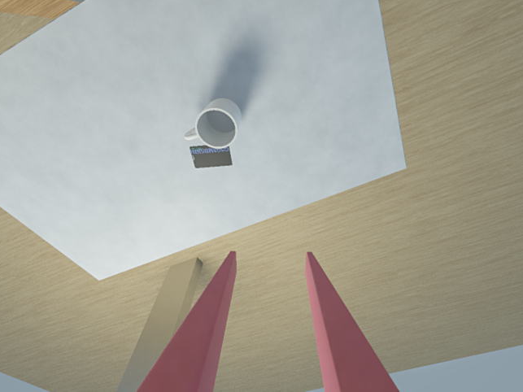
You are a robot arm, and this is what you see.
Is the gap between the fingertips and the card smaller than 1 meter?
Yes
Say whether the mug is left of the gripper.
Yes
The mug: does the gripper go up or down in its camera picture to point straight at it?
Up
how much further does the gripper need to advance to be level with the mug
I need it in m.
0.370 meters
